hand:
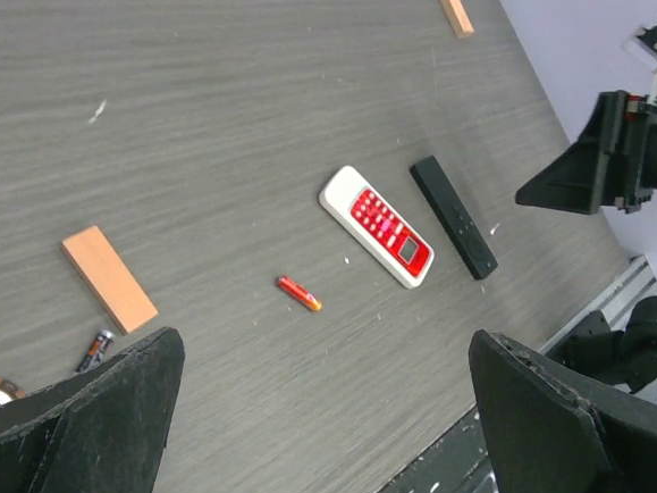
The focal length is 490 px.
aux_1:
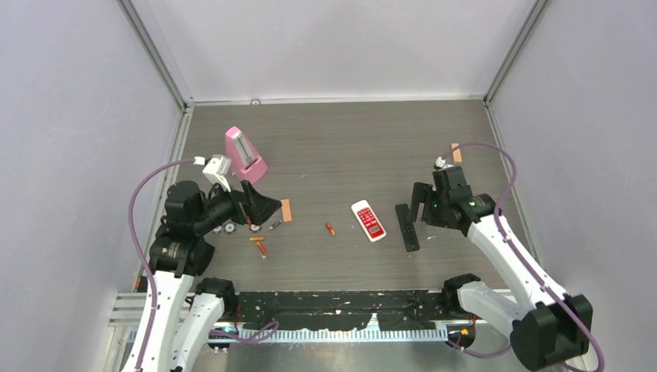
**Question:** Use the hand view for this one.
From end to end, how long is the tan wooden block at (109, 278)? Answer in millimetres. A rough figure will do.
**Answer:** 77

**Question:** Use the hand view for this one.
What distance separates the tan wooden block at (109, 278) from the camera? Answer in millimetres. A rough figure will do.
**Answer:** 334

